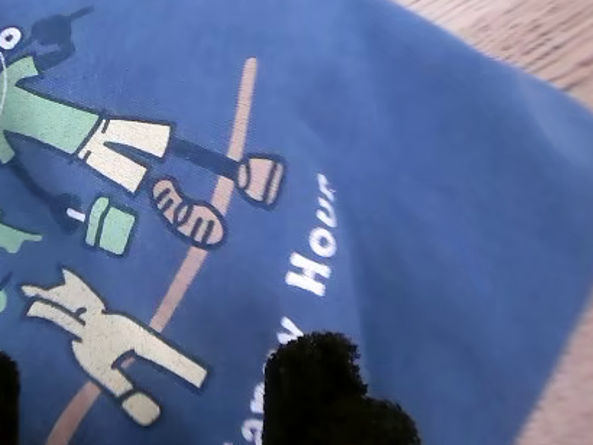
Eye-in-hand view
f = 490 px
Query: Where in the image do you see the white text, and how far from the camera (in millimeters)?
Result: column 301, row 278, 169mm
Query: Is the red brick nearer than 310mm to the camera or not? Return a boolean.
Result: not in frame
Query: what depth is the spot at column 162, row 288 at
I need it in millimeters.
Result: 167
Query: Let me check the distance from the cloth at column 467, row 175 to the spot at column 504, row 64. I need it in millimeters.
Result: 41
Query: Work out how far the spot at column 420, row 135 is from the camera's viewpoint. I need it in millimeters.
Result: 174
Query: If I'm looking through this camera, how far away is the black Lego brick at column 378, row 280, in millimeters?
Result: black Lego brick not found
